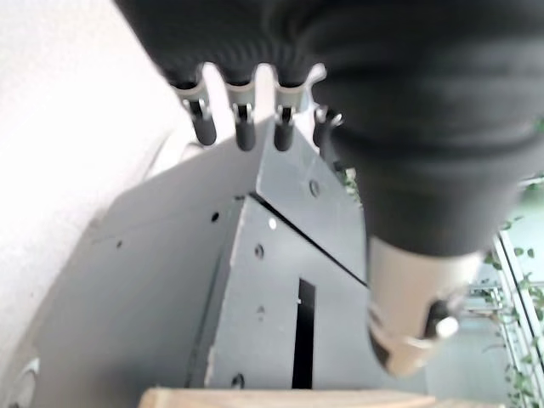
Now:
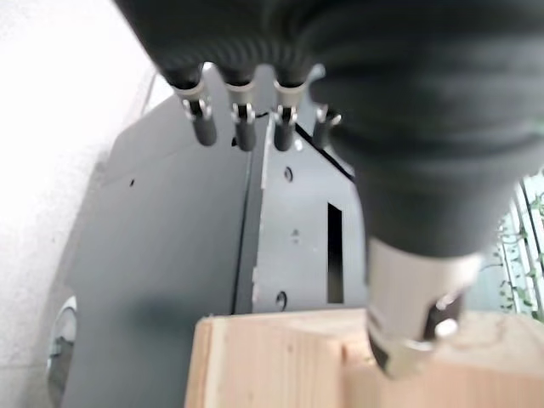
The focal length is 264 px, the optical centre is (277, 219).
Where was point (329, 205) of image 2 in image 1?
[301, 280]
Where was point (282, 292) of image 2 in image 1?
[240, 375]
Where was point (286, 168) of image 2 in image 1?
[258, 246]
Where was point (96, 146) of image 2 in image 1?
[95, 204]
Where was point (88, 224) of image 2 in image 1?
[69, 282]
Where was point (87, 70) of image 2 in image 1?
[101, 138]
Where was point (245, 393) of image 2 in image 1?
out of view
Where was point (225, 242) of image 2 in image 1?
[190, 316]
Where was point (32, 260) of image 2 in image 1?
[6, 314]
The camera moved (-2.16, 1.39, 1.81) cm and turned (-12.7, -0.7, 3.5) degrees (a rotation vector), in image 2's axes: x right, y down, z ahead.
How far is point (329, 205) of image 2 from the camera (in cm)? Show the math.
In image 1: (301, 280)
Lens distortion: small
Without the rotation = (301, 280) rotated by (12.7, 0.7, -3.5) degrees = (305, 219)
Shift in x = 305 - 329 = -24 px
Pixels from centre = 305 - 277 = 28 px
Depth = (focal length * move right - pixels from centre * move ahead) / shift = (264 * (-2.16) - 28 * 1.81) / (-24) = (-570.24 - 50.68) / (-24) = -620.92 / (-24) = 25.9 cm
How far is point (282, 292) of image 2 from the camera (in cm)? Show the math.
In image 1: (240, 375)
Lens distortion: small
Without the rotation = (240, 375) rotated by (12.7, 0.7, -3.5) degrees = (254, 306)
Shift in x = 254 - 282 = -28 px
Pixels from centre = 254 - 277 = -23 px
Depth = (focal length * move right - pixels from centre * move ahead) / shift = (264 * (-2.16) - (-23) * 1.81) / (-28) = (-570.24 - (-41.63)) / (-28) = -528.61 / (-28) = 18.9 cm
